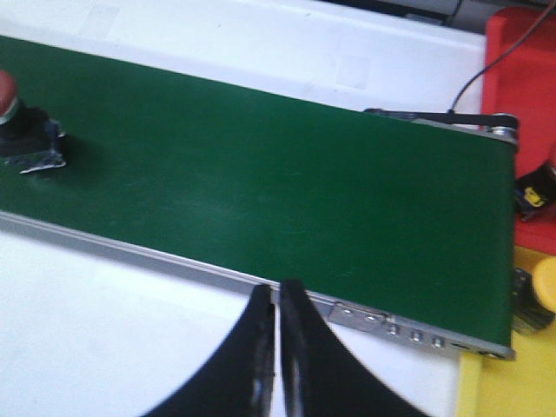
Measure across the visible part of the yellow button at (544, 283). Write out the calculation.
Actual size ≈ 3.0 cm
Edges: (544, 259), (544, 306)
Apparent size = 306 − 259 = 47 px
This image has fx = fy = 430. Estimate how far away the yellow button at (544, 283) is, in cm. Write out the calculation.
Depth = focal length × actual size / apparent size = 430 × 3.0 / 47 = 27.4 cm
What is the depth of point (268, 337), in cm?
8.5
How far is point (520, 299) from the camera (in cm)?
30.1
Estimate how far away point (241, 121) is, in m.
0.33
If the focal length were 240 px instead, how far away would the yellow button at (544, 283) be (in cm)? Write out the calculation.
Depth = focal length × actual size / apparent size = 240 × 3.0 / 47 = 15.3 cm
